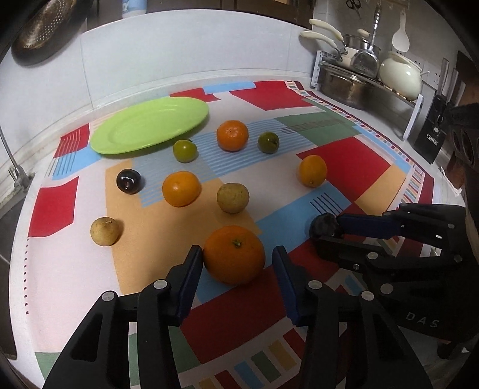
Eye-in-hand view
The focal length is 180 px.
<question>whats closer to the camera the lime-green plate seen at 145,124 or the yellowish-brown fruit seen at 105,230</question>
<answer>the yellowish-brown fruit</answer>
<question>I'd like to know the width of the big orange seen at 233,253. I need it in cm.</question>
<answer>3.9 centimeters</answer>
